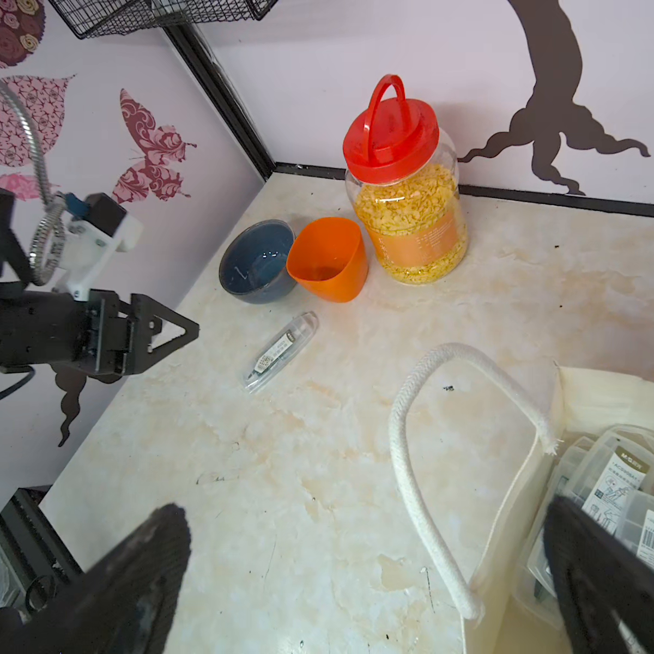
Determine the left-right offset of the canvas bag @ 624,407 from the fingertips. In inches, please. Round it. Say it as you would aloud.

Right: eight inches.

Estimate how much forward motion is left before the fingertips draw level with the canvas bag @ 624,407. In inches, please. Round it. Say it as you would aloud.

Seven inches.

